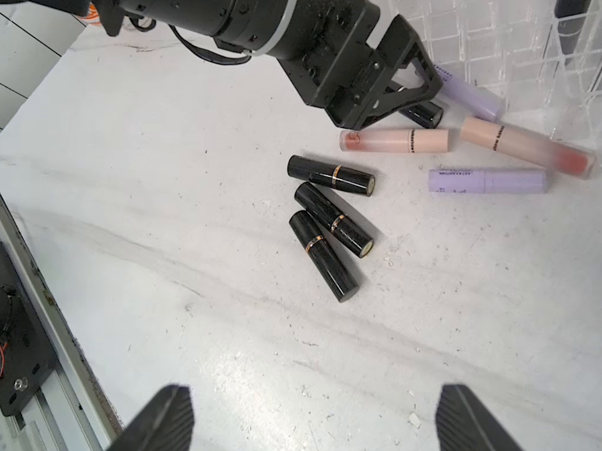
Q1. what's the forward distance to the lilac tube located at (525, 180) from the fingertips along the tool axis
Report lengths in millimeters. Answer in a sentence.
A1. The approach depth from the fingertips to the lilac tube located at (525, 180) is about 196 mm.

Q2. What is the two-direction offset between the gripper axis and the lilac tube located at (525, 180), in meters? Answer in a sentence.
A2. The gripper should go 0.154 m to the right and 0.039 m down.

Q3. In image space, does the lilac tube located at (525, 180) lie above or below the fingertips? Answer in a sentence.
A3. The lilac tube located at (525, 180) appears above the fingertips in the picture.

